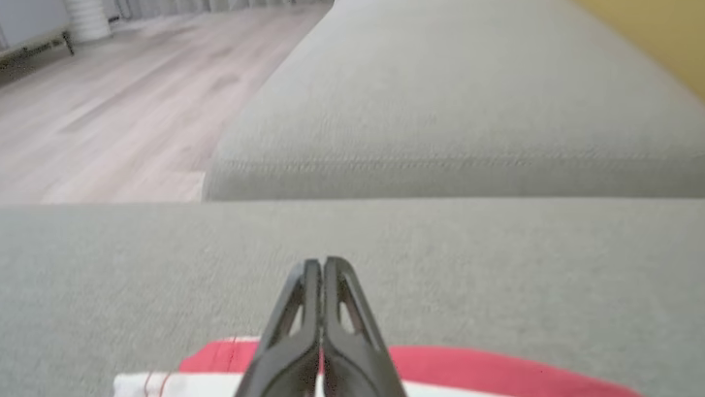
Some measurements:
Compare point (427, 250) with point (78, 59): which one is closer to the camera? point (427, 250)
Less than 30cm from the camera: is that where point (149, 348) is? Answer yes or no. Yes.
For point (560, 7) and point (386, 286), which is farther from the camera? point (560, 7)
